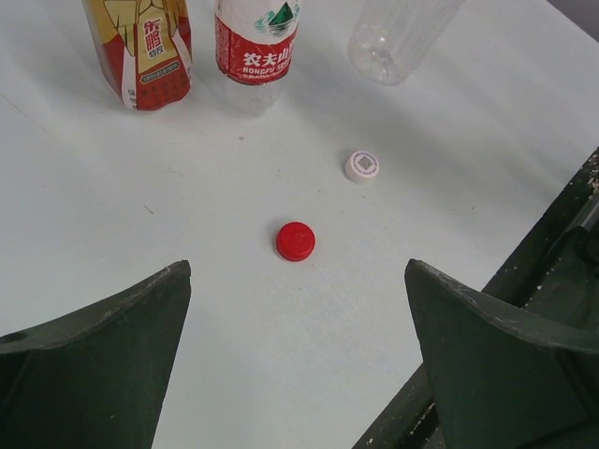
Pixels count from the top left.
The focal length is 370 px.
Someone wants to drag the red cap at <296, 238> to the plain bottle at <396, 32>. Do they drag it right or left in the picture?
[A] left
[B] right
Answer:
[B]
The plain bottle is the goal: which vertical direction on screen gets the white cap at <360, 166> there?
[A] up
[B] down
Answer:
[A]
Is the red cap at <296, 238> too wide for a parallel gripper with a 4.6 cm stroke?
[A] No
[B] Yes
Answer:
[A]
What camera-frame translation would place the red cap at <296, 238> exactly where the white cap at <360, 166> is (left/right, up/down, forward/back)?
[A] right 5.9 cm, down 6.6 cm, forward 4.1 cm
[B] left 5.9 cm, down 6.6 cm, forward 4.1 cm
[C] right 5.9 cm, up 6.6 cm, forward 4.1 cm
[D] left 5.9 cm, up 6.6 cm, forward 4.1 cm
Answer:
[C]
Is the white cap at <360, 166> too wide to be grasped by fingers that can open only to 5 cm?
[A] Yes
[B] No
Answer:
[B]
The plain bottle is where the red cap at <296, 238> needs to go. Does it have to move closer to the camera or farther from the camera?
[A] closer
[B] farther
Answer:
[B]
